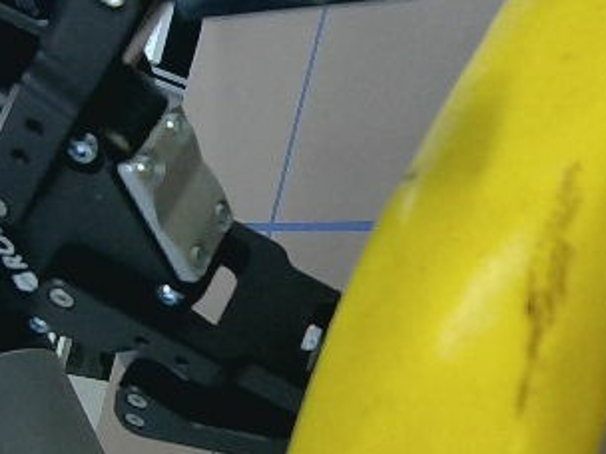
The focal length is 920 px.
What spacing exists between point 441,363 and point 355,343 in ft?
0.048

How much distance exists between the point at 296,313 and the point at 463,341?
11.6 cm

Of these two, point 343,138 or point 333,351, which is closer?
point 333,351

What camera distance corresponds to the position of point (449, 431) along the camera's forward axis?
0.120 meters

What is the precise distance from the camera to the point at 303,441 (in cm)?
13.3

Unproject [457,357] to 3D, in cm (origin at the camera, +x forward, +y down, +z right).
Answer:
(12.2, 1.7, 2.1)

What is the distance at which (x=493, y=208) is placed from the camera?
131mm

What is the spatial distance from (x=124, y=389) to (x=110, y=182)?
0.067 meters

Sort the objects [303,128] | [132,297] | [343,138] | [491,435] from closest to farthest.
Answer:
1. [491,435]
2. [132,297]
3. [343,138]
4. [303,128]

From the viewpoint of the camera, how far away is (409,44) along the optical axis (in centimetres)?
86.8

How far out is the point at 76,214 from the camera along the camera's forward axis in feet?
0.588

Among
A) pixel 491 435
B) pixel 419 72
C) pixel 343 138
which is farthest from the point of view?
pixel 343 138

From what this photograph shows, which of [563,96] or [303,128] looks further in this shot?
[303,128]

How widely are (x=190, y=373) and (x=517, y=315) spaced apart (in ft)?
0.337

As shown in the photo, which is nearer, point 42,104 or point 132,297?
point 42,104

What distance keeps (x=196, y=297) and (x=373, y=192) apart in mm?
664

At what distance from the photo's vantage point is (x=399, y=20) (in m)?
0.900

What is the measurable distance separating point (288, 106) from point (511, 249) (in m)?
0.948

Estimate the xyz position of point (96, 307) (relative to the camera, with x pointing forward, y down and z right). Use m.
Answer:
(0.195, 0.017, -0.044)

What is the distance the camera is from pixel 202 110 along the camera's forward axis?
1.313m

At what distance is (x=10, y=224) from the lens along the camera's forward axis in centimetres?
18.3

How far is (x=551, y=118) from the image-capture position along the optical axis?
138 mm

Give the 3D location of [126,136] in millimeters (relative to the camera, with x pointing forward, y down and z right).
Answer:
(165, -16, -32)
